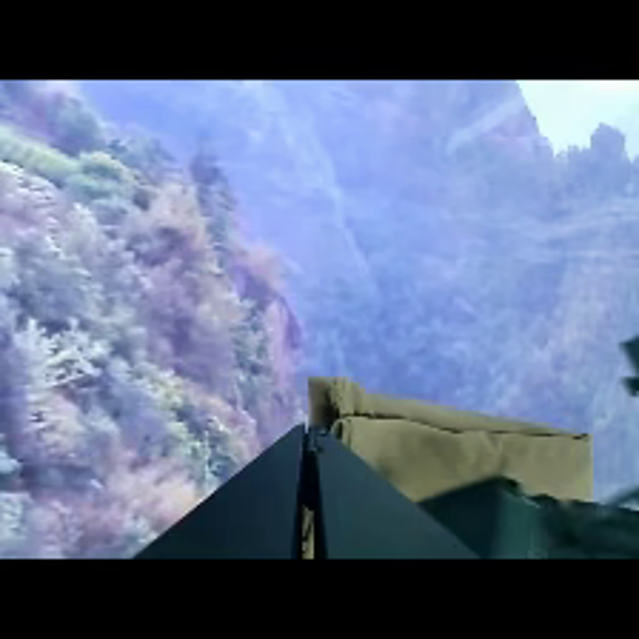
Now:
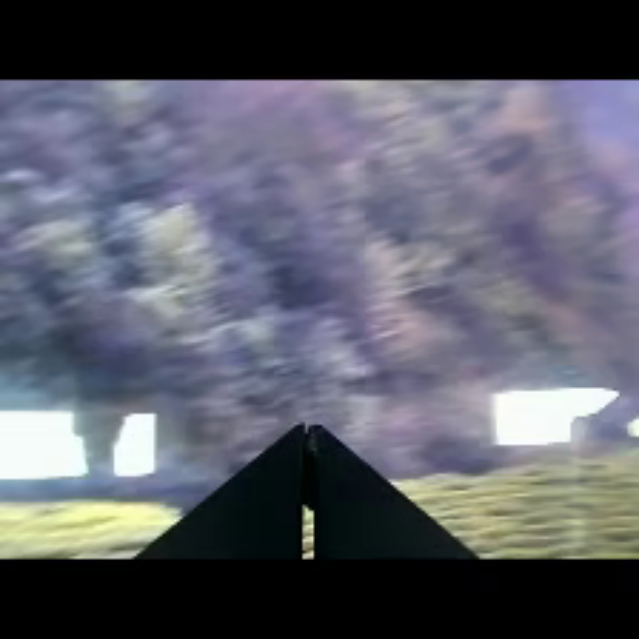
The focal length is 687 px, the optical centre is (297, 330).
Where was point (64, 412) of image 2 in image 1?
out of view
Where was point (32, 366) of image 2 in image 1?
out of view
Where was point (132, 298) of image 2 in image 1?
out of view
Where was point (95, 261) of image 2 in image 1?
out of view
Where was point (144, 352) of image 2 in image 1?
out of view
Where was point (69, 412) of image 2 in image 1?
out of view
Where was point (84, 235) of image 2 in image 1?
out of view
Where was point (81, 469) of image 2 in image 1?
out of view
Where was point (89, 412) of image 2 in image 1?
out of view
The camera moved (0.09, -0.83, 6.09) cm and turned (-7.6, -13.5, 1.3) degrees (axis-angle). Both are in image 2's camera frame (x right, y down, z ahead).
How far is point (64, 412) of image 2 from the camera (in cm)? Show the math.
In image 1: out of view, so can't triangulate
Depth by eye ≈ 39.1 cm
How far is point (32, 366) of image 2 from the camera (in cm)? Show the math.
In image 1: out of view, so can't triangulate
Depth by eye ≈ 38.7 cm
